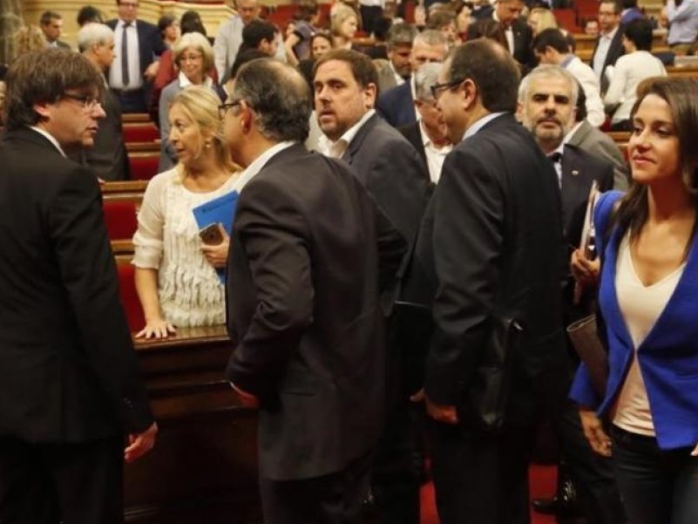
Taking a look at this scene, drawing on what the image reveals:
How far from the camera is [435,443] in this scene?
2.65m

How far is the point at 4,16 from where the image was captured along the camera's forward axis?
13.7m

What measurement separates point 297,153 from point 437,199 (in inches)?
15.0

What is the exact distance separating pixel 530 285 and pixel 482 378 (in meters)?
0.26

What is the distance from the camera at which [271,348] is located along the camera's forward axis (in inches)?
87.3

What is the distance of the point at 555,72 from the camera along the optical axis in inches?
138

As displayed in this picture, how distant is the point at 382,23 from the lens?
402 inches

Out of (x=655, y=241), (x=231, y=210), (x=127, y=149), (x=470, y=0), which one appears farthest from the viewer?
(x=470, y=0)

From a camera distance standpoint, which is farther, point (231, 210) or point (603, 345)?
point (231, 210)

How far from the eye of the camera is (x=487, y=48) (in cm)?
262

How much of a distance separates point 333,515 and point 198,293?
3.40 ft

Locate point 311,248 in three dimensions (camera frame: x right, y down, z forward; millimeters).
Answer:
(-80, -30, 2283)

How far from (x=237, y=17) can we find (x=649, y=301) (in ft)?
24.4

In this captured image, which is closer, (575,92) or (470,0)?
(575,92)

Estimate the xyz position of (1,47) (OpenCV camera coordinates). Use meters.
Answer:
(-4.38, -2.70, 13.63)

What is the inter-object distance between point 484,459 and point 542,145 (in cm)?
127

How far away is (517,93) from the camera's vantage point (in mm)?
2670

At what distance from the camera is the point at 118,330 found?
238 centimetres

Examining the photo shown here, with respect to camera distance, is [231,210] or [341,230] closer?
[341,230]

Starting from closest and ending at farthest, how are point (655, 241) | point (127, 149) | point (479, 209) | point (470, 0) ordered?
point (655, 241) < point (479, 209) < point (127, 149) < point (470, 0)

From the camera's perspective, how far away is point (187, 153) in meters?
3.17

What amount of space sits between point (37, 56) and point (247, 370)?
87 centimetres

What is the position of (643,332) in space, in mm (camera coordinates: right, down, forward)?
(572, 137, 2058)
